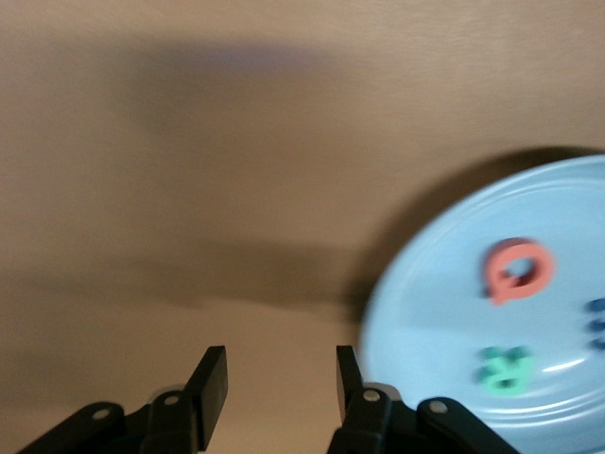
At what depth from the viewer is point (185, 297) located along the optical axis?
0.214 metres

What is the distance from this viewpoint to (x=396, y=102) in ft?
0.532

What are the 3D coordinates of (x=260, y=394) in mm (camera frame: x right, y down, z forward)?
(-30, 112, 245)

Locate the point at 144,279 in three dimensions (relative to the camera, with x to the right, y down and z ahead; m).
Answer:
(-0.093, 0.029, 0.210)

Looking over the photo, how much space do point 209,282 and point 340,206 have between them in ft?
0.286

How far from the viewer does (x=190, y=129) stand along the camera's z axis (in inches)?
6.78

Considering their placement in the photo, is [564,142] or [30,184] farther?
[30,184]

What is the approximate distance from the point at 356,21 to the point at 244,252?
0.122 m

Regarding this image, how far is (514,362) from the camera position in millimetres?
211

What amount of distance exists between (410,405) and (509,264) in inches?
4.08

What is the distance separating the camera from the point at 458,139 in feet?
0.549

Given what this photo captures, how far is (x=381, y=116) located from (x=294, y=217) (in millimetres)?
64

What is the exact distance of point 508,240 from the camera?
0.599 feet

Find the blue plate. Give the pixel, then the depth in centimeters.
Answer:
(424, 312), 20.3 centimeters

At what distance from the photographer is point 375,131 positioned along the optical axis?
168mm

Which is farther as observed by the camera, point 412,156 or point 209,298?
point 209,298

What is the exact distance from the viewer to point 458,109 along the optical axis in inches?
6.37

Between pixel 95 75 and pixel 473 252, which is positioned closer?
pixel 95 75
